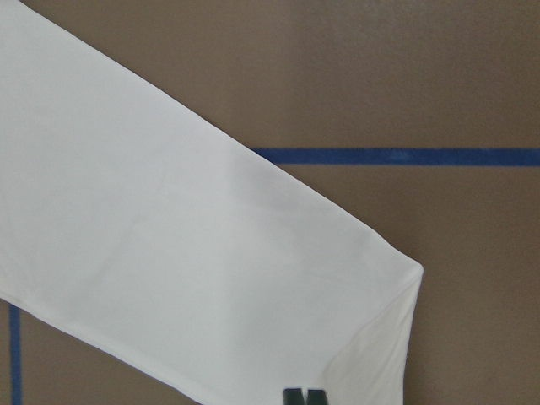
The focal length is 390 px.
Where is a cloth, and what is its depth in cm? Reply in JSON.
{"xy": [156, 240], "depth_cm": 26.9}
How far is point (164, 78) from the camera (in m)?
0.262
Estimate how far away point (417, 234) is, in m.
0.231
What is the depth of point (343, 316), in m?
0.242
